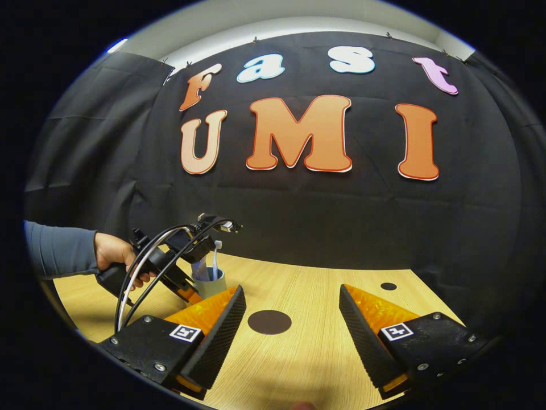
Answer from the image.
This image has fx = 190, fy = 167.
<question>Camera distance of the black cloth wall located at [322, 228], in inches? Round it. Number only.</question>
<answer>23</answer>
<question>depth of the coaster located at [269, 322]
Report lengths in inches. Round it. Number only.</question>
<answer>13</answer>
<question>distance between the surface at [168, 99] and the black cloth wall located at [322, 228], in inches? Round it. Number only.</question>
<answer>45</answer>
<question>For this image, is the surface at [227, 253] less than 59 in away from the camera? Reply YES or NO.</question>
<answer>YES</answer>
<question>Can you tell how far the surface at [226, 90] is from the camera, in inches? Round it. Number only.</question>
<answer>26</answer>
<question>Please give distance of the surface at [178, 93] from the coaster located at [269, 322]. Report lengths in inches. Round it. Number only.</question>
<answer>49</answer>
